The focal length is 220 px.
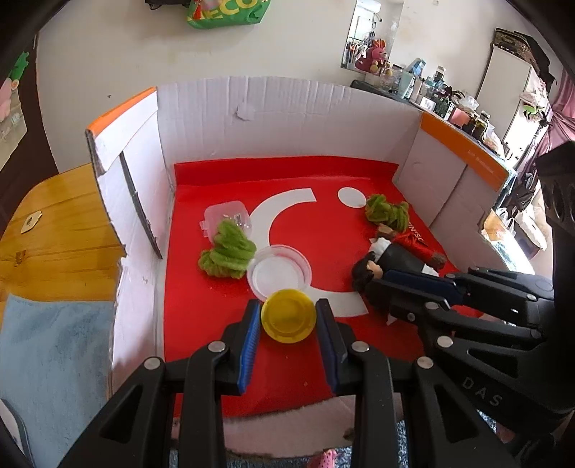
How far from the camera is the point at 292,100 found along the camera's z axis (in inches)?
6.53

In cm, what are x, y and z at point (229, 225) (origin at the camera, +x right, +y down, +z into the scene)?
(-3.8, -1.6, 13.9)

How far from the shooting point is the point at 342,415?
0.091 meters

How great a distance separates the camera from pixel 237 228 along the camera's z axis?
14.0 centimetres

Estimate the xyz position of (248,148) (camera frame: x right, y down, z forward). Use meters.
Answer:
(-0.037, -0.096, 0.191)

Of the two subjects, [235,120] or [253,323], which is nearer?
[253,323]

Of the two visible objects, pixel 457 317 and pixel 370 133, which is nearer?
pixel 457 317

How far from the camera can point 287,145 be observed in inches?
7.85

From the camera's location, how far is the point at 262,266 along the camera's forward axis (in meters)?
0.156

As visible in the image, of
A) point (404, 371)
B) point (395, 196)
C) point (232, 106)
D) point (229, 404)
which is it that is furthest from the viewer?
point (395, 196)

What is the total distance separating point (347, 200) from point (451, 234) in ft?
0.399

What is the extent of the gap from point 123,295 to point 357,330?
0.138m

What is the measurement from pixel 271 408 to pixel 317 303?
0.063 m

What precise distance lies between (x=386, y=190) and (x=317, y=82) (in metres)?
0.149

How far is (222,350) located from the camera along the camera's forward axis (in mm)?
76

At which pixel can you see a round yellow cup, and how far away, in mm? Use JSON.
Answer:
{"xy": [289, 315], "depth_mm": 116}

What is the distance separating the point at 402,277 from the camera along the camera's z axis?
133 millimetres

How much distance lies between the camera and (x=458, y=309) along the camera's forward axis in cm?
14.1
